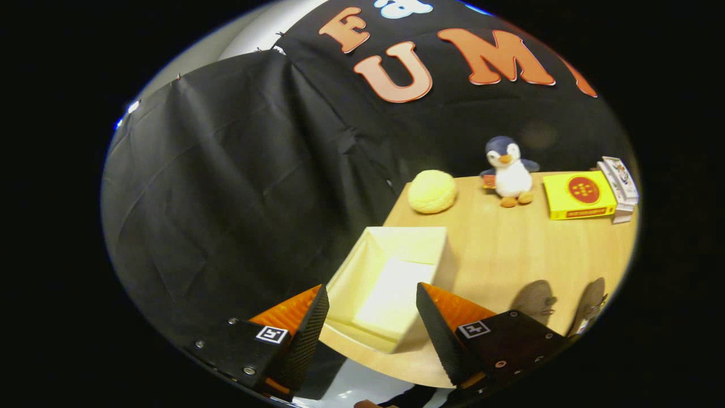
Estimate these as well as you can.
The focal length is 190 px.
Operator: Tell me if the small plush penguin at (510, 170) is beyond 22 cm from the camera. (Y/N)
Robot: Y
Operator: Find the distance between the open cream rectangular storage box at (391, 272) and the round yellow fuzzy ball at (432, 191).
Robot: 30.7 cm
Operator: Give the depth of the point at (479, 192) relative to the camera.
Robot: 56.6 cm
Operator: Distance of the small plush penguin at (510, 170) relative to the point at (500, 173)?
Robot: 3.7 cm
